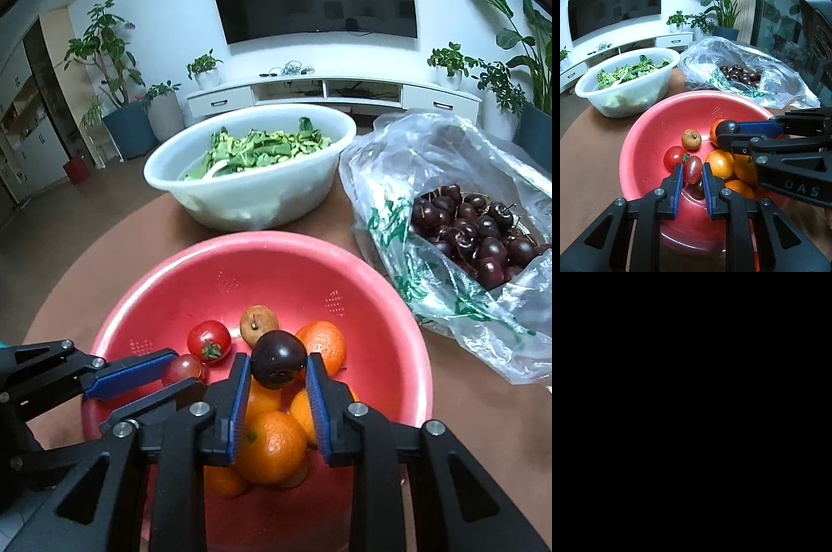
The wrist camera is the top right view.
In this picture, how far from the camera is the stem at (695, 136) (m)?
Estimated at 0.182 m.

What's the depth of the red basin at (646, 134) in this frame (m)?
0.150 m or so.

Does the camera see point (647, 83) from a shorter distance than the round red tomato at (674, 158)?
No

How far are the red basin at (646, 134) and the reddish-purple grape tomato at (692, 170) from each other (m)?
Somewhere around 0.073 m.

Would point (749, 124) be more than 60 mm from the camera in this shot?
Yes

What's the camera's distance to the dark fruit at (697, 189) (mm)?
139 mm or so.

